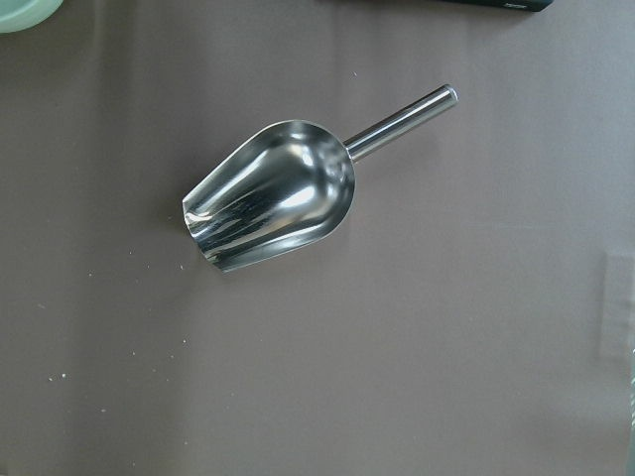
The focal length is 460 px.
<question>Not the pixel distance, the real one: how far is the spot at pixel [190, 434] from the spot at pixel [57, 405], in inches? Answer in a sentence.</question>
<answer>From the spot at pixel [190, 434] to the spot at pixel [57, 405] it is 4.4in.</answer>
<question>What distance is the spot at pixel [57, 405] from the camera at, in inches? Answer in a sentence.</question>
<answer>From where the picture was taken, the spot at pixel [57, 405] is about 15.0in away.</answer>
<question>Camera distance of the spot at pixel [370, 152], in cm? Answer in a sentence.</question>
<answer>Relative to the camera, the spot at pixel [370, 152] sits at a depth of 36.2cm.</answer>
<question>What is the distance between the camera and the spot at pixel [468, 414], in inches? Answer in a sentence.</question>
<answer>The camera is separated from the spot at pixel [468, 414] by 16.2in.</answer>
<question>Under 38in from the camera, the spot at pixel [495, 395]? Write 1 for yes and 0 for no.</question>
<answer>1</answer>
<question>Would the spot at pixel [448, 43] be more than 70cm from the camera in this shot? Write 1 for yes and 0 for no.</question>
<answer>0</answer>
